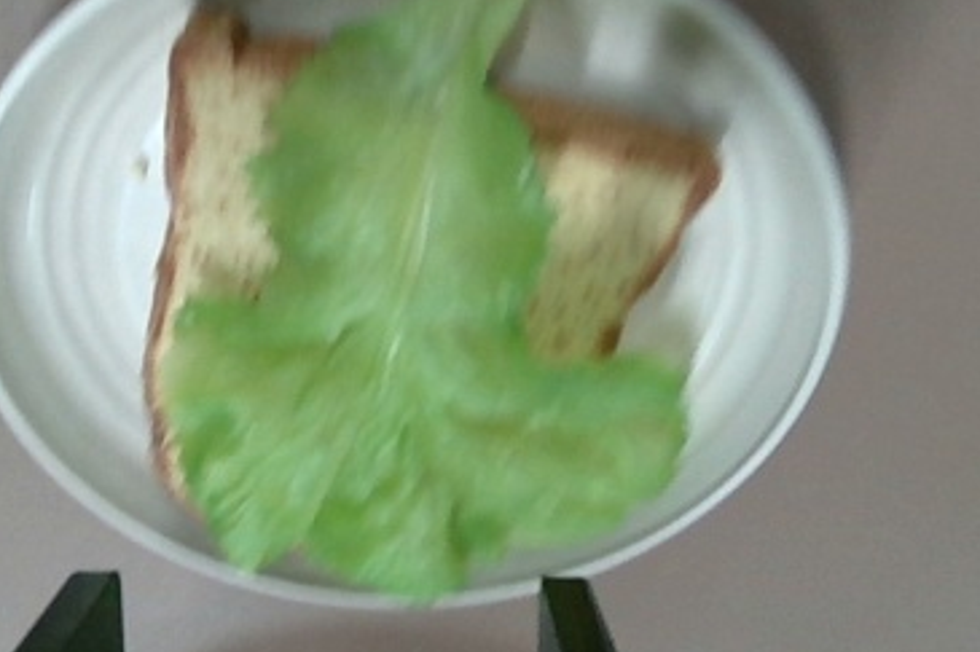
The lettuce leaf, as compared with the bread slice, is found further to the left in the image.
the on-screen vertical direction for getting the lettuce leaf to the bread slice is up
